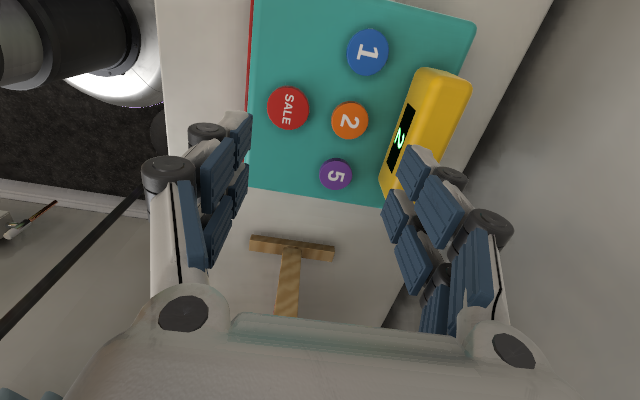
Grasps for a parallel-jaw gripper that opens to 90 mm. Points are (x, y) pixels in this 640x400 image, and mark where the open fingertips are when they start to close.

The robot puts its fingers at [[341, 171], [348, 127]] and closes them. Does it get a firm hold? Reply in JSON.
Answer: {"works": false, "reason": "finger_hits_object"}

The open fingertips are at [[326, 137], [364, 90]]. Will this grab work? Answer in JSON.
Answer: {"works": true}

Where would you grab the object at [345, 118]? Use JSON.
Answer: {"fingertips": [[336, 148], [363, 85]]}

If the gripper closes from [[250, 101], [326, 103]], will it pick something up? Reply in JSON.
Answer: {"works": true}

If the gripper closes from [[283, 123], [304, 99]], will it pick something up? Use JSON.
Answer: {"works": false, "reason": "too_narrow"}

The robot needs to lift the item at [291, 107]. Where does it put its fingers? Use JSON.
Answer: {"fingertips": [[256, 95], [319, 117]]}

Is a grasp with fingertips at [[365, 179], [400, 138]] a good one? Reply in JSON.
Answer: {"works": false, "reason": "misses"}

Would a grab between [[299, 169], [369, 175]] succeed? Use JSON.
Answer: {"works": false, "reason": "blocked"}

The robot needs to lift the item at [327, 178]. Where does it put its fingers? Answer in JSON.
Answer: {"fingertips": [[309, 175], [360, 169]]}

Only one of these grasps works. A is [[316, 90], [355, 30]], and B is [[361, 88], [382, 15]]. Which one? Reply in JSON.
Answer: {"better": "B", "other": "slips"}

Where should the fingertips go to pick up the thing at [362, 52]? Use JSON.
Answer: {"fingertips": [[346, 81], [389, 20]]}

